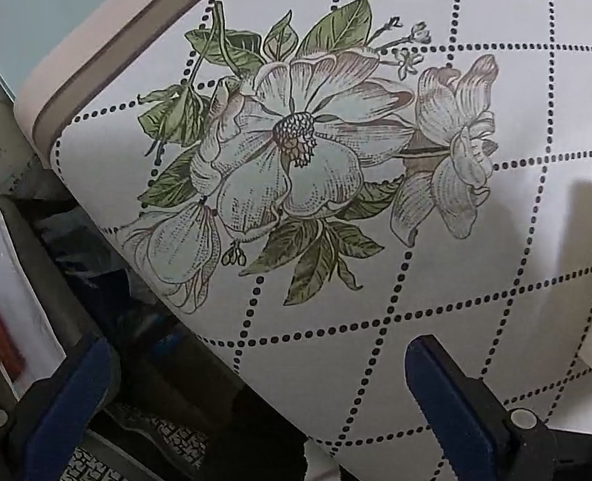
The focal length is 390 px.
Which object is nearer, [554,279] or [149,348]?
[554,279]

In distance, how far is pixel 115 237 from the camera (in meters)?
0.167

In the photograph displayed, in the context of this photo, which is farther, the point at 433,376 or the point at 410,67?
the point at 410,67

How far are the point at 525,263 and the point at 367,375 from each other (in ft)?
0.296

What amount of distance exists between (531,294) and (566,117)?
0.090 metres

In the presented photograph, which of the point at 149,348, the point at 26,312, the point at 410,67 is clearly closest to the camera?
the point at 410,67

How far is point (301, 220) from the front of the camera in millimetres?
161

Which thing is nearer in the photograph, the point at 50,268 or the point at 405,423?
the point at 405,423

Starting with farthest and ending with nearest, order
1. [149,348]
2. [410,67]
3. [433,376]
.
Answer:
[149,348]
[410,67]
[433,376]

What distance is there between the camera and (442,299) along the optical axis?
0.161 m

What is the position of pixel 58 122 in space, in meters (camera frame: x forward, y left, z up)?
(0.160, 0.118, 0.059)

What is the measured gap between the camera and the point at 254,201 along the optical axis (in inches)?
6.35

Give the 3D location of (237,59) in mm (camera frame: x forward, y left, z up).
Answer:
(158, 25, 81)

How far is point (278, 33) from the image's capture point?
156 mm

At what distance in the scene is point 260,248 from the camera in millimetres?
162

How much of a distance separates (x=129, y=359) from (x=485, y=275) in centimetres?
69.3

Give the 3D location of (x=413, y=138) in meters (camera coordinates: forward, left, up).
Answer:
(0.157, -0.051, 0.043)

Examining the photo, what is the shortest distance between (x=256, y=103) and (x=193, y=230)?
6.2cm

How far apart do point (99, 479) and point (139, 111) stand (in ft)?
2.018

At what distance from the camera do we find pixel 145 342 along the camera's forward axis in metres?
0.704

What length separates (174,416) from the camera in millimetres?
682

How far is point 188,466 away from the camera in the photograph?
61.5 centimetres

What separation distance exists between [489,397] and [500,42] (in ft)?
0.526
